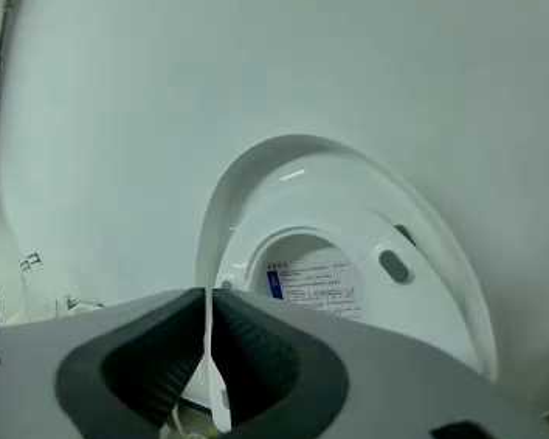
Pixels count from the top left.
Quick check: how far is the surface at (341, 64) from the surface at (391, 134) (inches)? 4.7 in.
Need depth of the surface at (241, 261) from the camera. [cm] 42.0 cm.
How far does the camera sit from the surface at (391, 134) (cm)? 30.8 cm.
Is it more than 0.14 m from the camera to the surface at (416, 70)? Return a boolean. True
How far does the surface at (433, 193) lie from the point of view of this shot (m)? 0.309 m.
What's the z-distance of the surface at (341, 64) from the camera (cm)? 29.4 cm.
